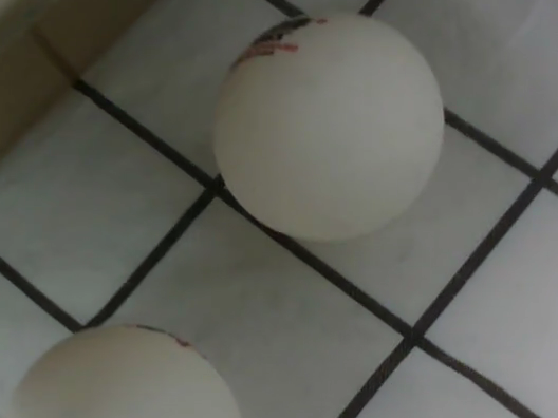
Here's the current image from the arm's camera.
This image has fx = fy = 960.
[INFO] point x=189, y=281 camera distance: 7.3 inches
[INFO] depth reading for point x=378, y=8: 8.2 inches
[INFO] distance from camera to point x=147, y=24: 8.1 inches
